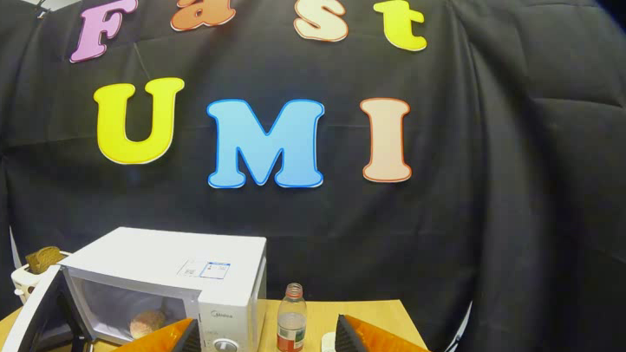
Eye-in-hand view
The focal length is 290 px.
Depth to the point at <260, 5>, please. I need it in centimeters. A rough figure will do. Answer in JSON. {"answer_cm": 81}
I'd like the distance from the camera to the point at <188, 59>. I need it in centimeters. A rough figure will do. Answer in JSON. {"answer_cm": 78}
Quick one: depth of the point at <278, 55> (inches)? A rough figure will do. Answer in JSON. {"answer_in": 32}
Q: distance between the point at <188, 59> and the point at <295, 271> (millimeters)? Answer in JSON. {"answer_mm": 849}
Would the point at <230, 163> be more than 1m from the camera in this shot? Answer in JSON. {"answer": false}
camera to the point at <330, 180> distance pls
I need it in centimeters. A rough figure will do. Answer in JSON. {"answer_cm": 82}
